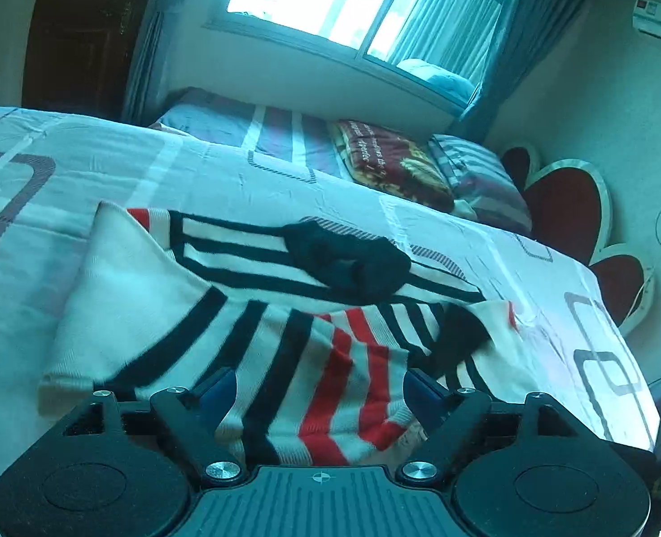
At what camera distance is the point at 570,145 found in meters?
1.560

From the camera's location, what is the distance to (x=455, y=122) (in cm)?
187.8

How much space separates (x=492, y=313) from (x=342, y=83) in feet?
5.591

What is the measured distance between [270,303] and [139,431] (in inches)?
7.06

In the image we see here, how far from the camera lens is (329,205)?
0.425 meters

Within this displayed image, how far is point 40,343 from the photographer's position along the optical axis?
16.5 centimetres

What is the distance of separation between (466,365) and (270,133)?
4.442 feet

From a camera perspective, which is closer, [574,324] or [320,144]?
[574,324]

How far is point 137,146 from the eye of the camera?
14.17 inches

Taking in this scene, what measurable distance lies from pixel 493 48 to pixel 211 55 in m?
1.634

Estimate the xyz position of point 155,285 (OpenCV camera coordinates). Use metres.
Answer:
(-0.117, 0.009, 0.202)

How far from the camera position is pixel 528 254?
60.5 centimetres

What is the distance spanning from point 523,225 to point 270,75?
153.1 centimetres

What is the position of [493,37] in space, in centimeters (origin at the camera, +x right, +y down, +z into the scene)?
(100.6, -145.9, 152.8)

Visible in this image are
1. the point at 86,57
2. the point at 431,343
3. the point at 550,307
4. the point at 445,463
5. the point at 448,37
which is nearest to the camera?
the point at 445,463

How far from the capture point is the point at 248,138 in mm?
1249

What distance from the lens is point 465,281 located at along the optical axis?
41.3 cm

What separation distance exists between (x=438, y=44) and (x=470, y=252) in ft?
9.050

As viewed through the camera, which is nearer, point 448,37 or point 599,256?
point 599,256

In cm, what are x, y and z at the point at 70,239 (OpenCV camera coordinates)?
(-23.4, -3.1, 23.4)

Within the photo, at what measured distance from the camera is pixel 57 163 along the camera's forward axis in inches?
10.88

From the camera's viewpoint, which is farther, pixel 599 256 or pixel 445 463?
pixel 599 256

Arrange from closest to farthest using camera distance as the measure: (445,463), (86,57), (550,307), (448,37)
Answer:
(445,463) → (550,307) → (86,57) → (448,37)
